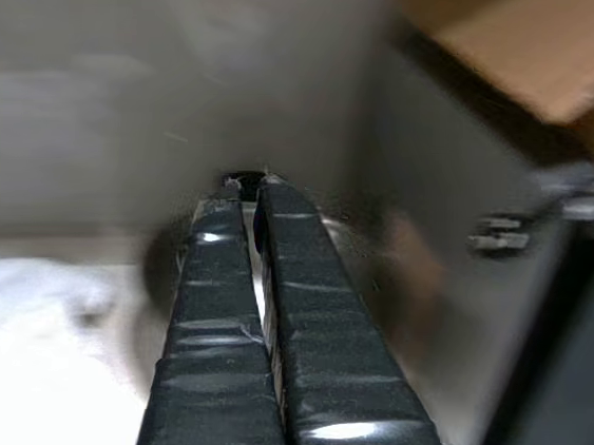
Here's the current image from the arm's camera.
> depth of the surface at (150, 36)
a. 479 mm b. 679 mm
b. 679 mm
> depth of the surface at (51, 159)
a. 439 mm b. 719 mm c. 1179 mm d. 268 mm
b. 719 mm
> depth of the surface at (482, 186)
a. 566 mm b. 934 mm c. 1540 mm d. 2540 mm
a. 566 mm
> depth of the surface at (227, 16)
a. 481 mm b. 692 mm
b. 692 mm
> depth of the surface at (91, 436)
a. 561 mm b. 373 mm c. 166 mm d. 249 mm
a. 561 mm
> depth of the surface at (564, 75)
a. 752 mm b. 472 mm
b. 472 mm
